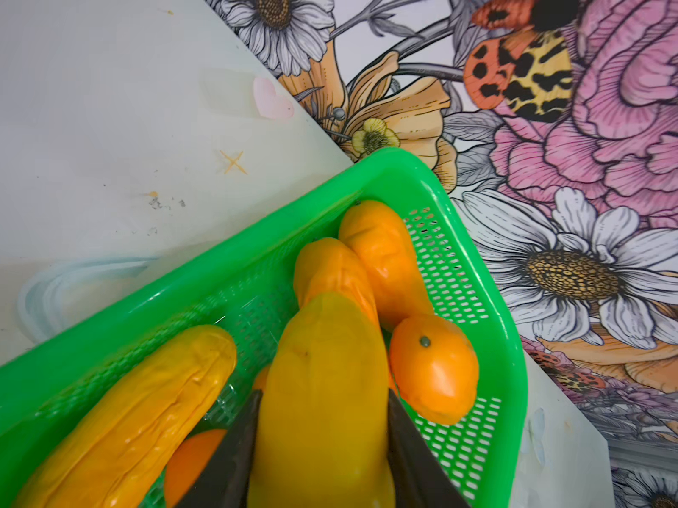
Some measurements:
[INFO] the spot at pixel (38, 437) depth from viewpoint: 0.122 m.
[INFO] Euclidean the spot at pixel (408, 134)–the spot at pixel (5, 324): 0.341 m.
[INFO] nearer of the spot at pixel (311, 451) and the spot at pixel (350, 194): The spot at pixel (311, 451).
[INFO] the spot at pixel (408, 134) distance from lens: 0.306 m.
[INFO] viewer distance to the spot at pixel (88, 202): 0.184 m.
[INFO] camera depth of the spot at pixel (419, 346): 0.208 m.
